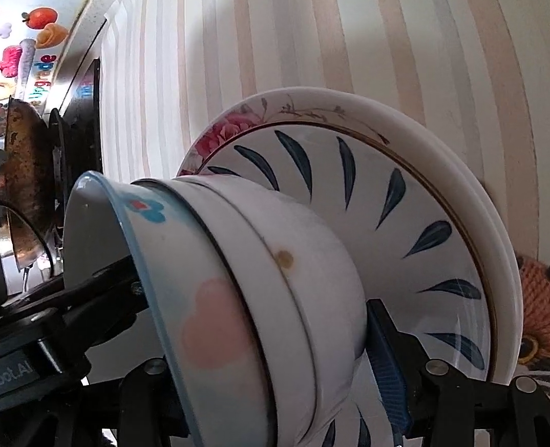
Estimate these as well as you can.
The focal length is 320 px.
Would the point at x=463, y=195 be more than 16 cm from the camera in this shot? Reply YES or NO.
NO.

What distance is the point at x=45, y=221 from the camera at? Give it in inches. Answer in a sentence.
The estimated depth of the point at x=45, y=221 from the camera is 14.9 in.

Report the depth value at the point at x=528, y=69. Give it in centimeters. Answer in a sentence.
Measured from the camera, the point at x=528, y=69 is 8.2 cm away.

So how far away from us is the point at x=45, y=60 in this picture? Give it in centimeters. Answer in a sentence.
The camera sees the point at x=45, y=60 at a depth of 41.8 cm.

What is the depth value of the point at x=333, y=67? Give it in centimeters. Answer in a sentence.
In camera coordinates, the point at x=333, y=67 has a depth of 14.2 cm.

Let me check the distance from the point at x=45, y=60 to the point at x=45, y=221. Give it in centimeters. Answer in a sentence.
A string stretched from the point at x=45, y=60 to the point at x=45, y=221 would measure 31.8 cm.

